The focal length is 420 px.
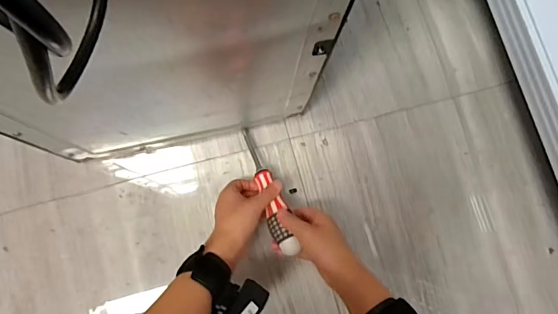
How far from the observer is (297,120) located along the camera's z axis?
0.611m

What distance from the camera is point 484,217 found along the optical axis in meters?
0.599

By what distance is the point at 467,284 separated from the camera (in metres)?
0.584

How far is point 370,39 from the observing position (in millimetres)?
644

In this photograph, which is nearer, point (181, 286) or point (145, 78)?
point (181, 286)

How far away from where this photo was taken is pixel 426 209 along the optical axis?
0.602 meters

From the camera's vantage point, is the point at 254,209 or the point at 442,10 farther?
the point at 442,10

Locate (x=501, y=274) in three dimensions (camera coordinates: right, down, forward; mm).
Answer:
(313, 165, 588)

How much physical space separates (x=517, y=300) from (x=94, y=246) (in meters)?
0.589

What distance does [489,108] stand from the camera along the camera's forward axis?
634mm

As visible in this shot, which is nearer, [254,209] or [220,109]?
[254,209]

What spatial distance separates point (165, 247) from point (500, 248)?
471 millimetres

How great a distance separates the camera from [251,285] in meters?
0.440

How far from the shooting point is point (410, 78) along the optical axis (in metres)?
0.637

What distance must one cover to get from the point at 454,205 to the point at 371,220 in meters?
0.125

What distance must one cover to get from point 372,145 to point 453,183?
0.130 metres

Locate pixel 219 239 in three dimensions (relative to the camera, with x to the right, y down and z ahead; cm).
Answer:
(-6.3, 8.7, 44.3)

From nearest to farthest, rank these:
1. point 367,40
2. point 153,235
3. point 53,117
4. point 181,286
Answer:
1. point 181,286
2. point 53,117
3. point 153,235
4. point 367,40

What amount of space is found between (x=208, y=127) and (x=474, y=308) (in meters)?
0.447

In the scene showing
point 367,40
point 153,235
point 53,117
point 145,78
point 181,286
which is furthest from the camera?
point 367,40

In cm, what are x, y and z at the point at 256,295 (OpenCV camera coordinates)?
(-2.4, 14.5, 43.7)

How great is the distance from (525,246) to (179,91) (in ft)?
1.741

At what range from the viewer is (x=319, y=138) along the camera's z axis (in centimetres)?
61.0
